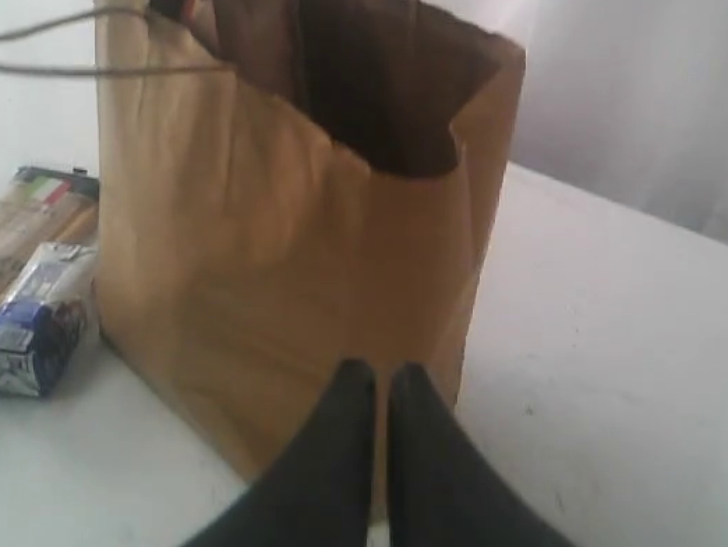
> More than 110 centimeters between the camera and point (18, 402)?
No
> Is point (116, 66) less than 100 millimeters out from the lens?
No
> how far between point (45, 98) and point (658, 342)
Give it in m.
0.651
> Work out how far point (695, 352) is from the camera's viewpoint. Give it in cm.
52.2
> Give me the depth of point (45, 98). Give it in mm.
740
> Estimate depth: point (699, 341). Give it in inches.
20.9
